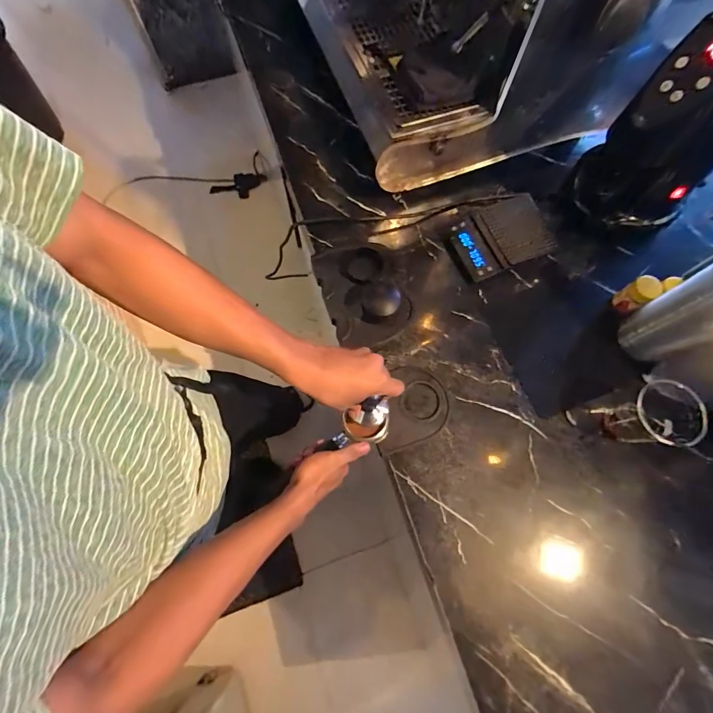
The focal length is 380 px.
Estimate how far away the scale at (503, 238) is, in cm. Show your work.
Edges: (455, 254), (544, 218)
Actual size ≈ 18.0 cm
Size in the image = sqrt((544 - 455)^2 + (254 - 218)^2) = 96 px
Depth = focal length * actual size / size in the image = 380 * 18.0 / 96 = 71.2 cm
